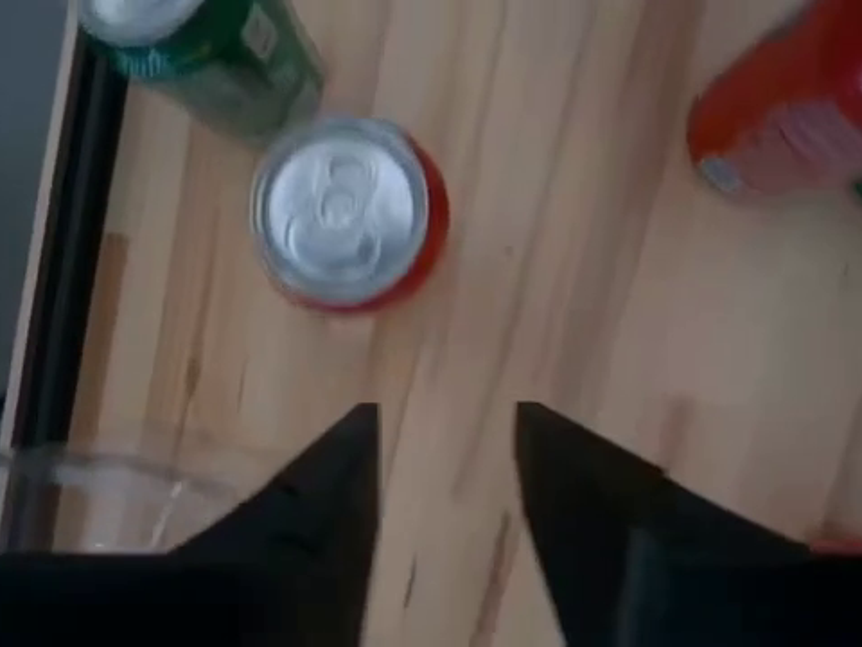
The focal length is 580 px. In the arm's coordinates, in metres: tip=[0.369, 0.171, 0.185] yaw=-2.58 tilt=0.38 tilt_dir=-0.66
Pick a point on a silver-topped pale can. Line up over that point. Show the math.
Silver-topped pale can: at (349, 194)
Where the gripper would land: (459, 371)
Gap right in the picture ≈ -0.029 m
Gap up in the picture ≈ 0.059 m
Picture right, in the arm's axes = (cos(yaw), sin(yaw)) = (cos(-2.58), sin(-2.58)) = (-0.846, -0.533)
Picture up, in the arm's axes = (-sin(yaw), cos(yaw)) = (0.533, -0.846)
Move = gap right × picture right + gap up × picture up = -0.029 × (-0.846, -0.533) + 0.059 × (0.533, -0.846) = (0.056, -0.034) m
New position = tip + move = (0.369, 0.171) + (0.056, -0.034) = (0.425, 0.137) m
Length of the move = √(0.056² + (-0.034)²) = 0.066 m
Lined up already (within 0.02 m)? 0.066 ≥ 0.02, so no
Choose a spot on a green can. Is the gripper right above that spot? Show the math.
Green can: at (221, 53)
Where the gripper would land: (459, 371)
Gap right in the picture ≈ -0.075 m
Gap up in the picture ≈ 0.111 m
Picture right, in the arm's axes = (cos(yaw), sin(yaw)) = (cos(-2.58), sin(-2.58)) = (-0.846, -0.533)
Picture up, in the arm's axes = (-sin(yaw), cos(yaw)) = (0.533, -0.846)
Move = gap right × picture right + gap up × picture up = -0.075 × (-0.846, -0.533) + 0.111 × (0.533, -0.846) = (0.123, -0.054) m
New position = tip + move = (0.369, 0.171) + (0.123, -0.054) = (0.492, 0.117) m
Length of the move = √(0.123² + (-0.054)²) = 0.134 m
Lined up (within 0.02 m)? 0.134 ≥ 0.02, so no
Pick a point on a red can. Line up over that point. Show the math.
Red can: at (826, 108)
Where the gripper would land: (459, 371)
Gap right in the picture ≈ 0.113 m
Gap up in the picture ≈ 0.085 m
Picture right, in the arm's axes = (cos(yaw), sin(yaw)) = (cos(-2.58), sin(-2.58)) = (-0.846, -0.533)
Picture up, in the arm's axes = (-sin(yaw), cos(yaw)) = (0.533, -0.846)
Move = gap right × picture right + gap up × picture up = 0.113 × (-0.846, -0.533) + 0.085 × (0.533, -0.846) = (-0.050, -0.132) m
New position = tip + move = (0.369, 0.171) + (-0.050, -0.132) = (0.319, 0.039) m
Length of the move = √((-0.050)² + (-0.132)²) = 0.141 m
Lined up already (within 0.02 m)? 0.141 ≥ 0.02, so no
